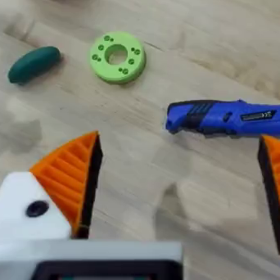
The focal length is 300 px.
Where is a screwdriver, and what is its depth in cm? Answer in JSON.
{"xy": [240, 118], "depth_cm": 42.2}
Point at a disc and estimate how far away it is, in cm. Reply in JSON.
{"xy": [118, 58], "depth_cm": 49.9}
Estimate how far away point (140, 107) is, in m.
0.48
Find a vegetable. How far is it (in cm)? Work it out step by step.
Position in the image: (35, 64)
Opposite edges: (7, 78), (59, 49)
Span in pixels = √((59 - 7)² + (78 - 49)²) = 60 px
Real span ≈ 9.2 cm
Distance = focal length × real span / span in pixels = 300 × 9.2 / 60 = 46.0 cm
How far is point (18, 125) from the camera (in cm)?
48.1
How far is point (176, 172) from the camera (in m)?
0.45
